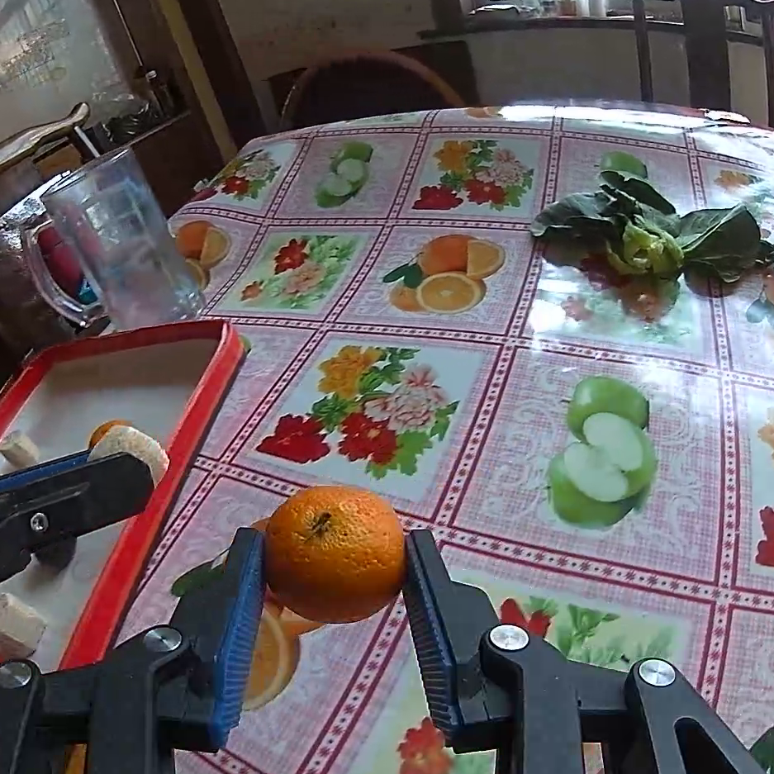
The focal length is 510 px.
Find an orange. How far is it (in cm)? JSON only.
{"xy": [333, 538], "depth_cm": 10.8}
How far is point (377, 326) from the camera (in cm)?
31.6
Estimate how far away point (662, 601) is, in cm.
15.0
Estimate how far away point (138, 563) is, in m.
0.22
